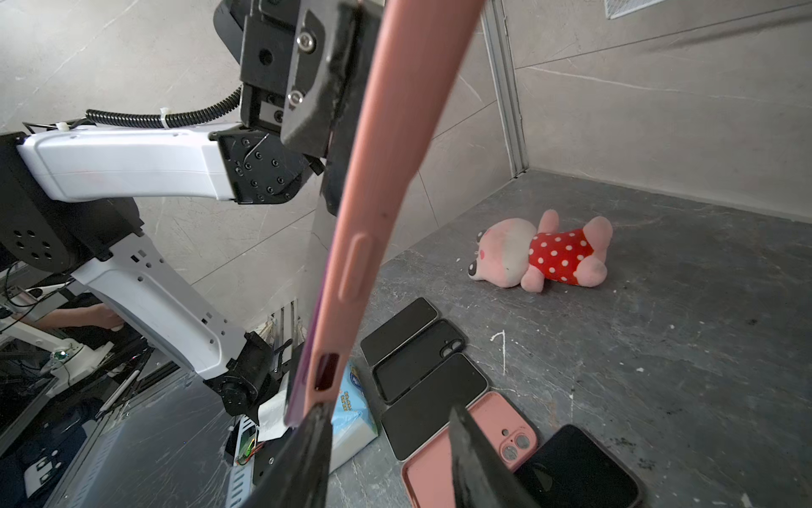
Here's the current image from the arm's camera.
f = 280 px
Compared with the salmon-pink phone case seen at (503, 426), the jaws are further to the left in the image.
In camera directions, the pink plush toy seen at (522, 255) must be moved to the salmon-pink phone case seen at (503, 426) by 7.5 centimeters to the left, 18.4 centimeters down and 11.4 centimeters back.
